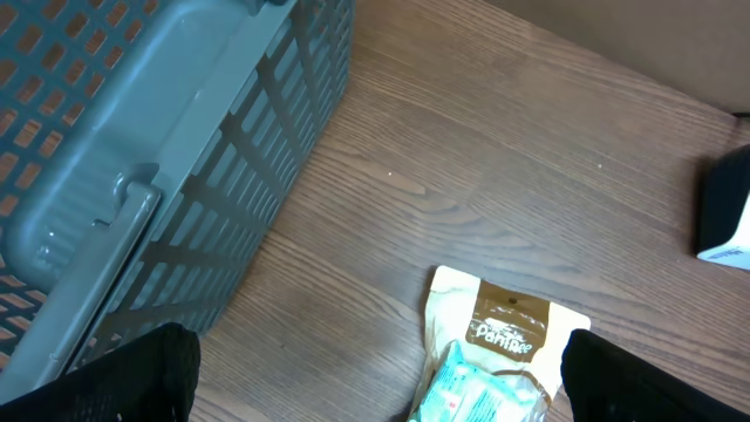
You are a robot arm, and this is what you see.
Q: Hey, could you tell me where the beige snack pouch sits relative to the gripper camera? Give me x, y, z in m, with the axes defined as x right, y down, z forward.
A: (0.122, 0.110, 0.354)
